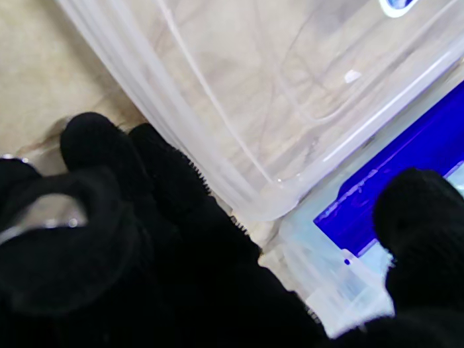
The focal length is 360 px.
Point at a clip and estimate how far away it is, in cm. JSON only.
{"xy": [441, 143], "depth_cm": 19.0}
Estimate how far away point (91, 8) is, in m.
0.09
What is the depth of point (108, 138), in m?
0.10
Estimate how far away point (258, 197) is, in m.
0.18
